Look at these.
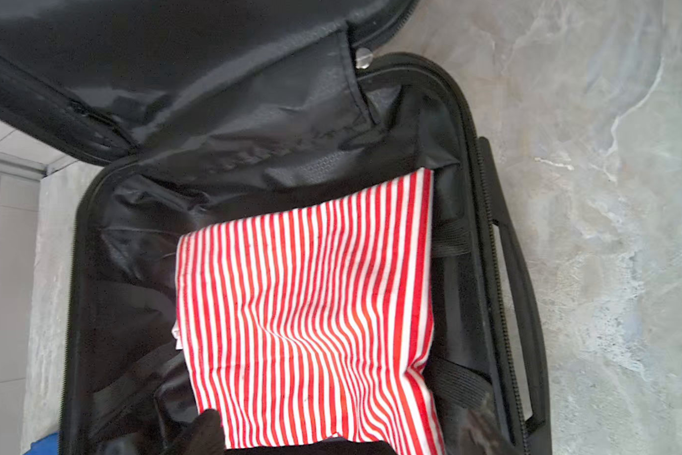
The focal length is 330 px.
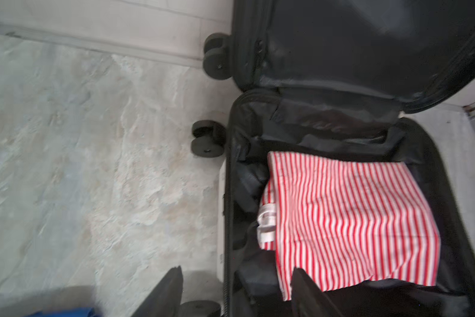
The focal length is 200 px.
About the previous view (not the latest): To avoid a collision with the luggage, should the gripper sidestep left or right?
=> right
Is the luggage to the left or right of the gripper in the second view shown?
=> right
